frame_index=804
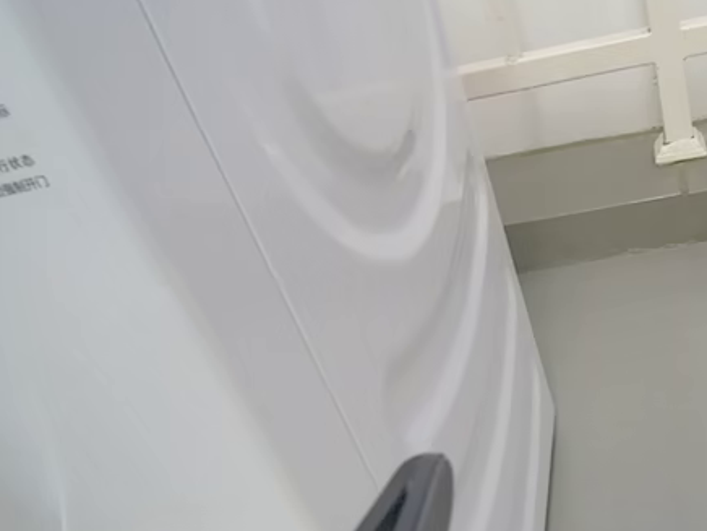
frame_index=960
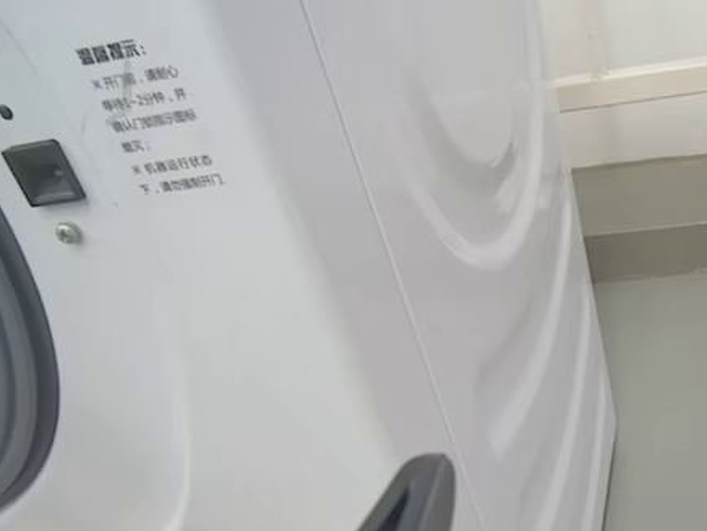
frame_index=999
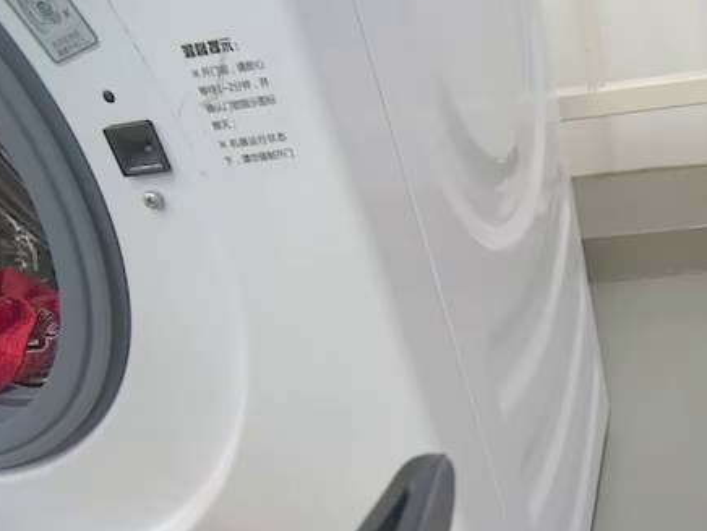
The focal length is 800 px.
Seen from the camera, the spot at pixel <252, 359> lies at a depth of 40.7 cm.
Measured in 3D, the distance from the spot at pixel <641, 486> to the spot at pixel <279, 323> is 54.4 cm.
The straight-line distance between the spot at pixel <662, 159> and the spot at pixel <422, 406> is 111.2 cm.
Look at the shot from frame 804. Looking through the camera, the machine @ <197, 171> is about 30.3 cm away.
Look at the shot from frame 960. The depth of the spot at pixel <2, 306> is 37.8 cm.
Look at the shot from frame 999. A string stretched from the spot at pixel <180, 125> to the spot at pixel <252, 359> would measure 11.0 cm.
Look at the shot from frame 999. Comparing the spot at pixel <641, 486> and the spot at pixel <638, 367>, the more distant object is the spot at pixel <638, 367>.
